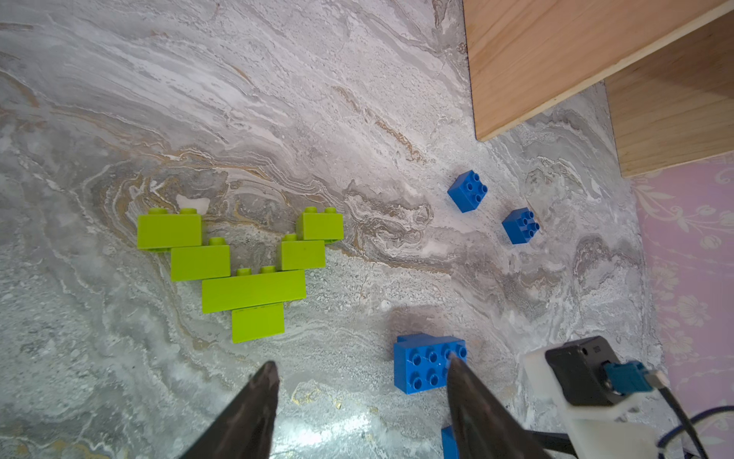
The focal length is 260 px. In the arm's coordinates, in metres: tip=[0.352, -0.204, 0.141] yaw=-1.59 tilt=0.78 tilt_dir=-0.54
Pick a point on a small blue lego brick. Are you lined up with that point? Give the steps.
Small blue lego brick: at (467, 192)
Spot straight below the gripper: (294, 320)
Gap right in the image ≈ 0.177 m
Gap up in the image ≈ 0.117 m
Image right, in the arm's axes = (cos(yaw), sin(yaw)) = (cos(-1.59), sin(-1.59)) = (-0.019, -1.000)
Image up, in the arm's axes = (-sin(yaw), cos(yaw)) = (1.000, -0.019)
Move = gap right × image right + gap up × image up = 0.177 × (-0.019, -1.000) + 0.117 × (1.000, -0.019) = (0.114, -0.179) m
Target = tip + move = (0.352, -0.204) + (0.114, -0.179) = (0.466, -0.383) m
Length of the move = √(0.114² + (-0.179)²) = 0.212 m
Lined up (within 0.02 m)? 0.212 ≥ 0.02, so no
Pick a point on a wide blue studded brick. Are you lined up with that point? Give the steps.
Wide blue studded brick: at (424, 351)
Spot straight below the gripper: (294, 320)
Gap right in the image ≈ 0.098 m
Gap up in the image ≈ -0.024 m
Image right, in the arm's axes = (cos(yaw), sin(yaw)) = (cos(-1.59), sin(-1.59)) = (-0.019, -1.000)
Image up, in the arm's axes = (-sin(yaw), cos(yaw)) = (1.000, -0.019)
Move = gap right × image right + gap up × image up = 0.098 × (-0.019, -1.000) + (-0.024) × (1.000, -0.019) = (-0.026, -0.098) m
Target = tip + move = (0.352, -0.204) + (-0.026, -0.098) = (0.326, -0.302) m
Length of the move = √((-0.026)² + (-0.098)²) = 0.101 m
Lined up (within 0.02 m)? 0.101 ≥ 0.02, so no
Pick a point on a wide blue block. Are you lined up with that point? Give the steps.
Wide blue block: at (444, 434)
Spot straight below the gripper: (294, 320)
Gap right in the image ≈ 0.147 m
Gap up in the image ≈ -0.107 m
Image right, in the arm's axes = (cos(yaw), sin(yaw)) = (cos(-1.59), sin(-1.59)) = (-0.019, -1.000)
Image up, in the arm's axes = (-sin(yaw), cos(yaw)) = (1.000, -0.019)
Move = gap right × image right + gap up × image up = 0.147 × (-0.019, -1.000) + (-0.107) × (1.000, -0.019) = (-0.110, -0.145) m
Target = tip + move = (0.352, -0.204) + (-0.110, -0.145) = (0.242, -0.349) m
Length of the move = √((-0.110)² + (-0.145)²) = 0.182 m
Lined up (within 0.02 m)? 0.182 ≥ 0.02, so no
